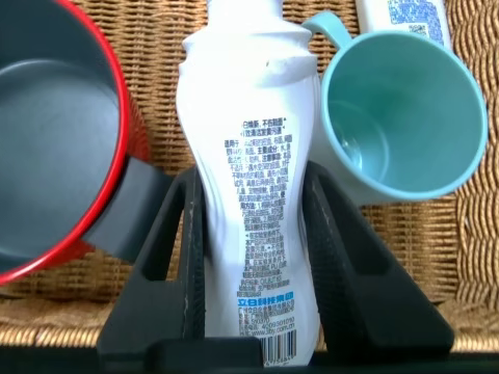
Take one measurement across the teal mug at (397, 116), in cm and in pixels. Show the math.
Real size ≈ 7.9 cm
Edge pixels: (393, 30), (401, 200)
Size in the image = √((401 − 393)² + (200 − 30)²) = 170 px
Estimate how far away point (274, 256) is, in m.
0.106
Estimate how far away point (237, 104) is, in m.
0.098
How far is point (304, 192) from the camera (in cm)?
11.4
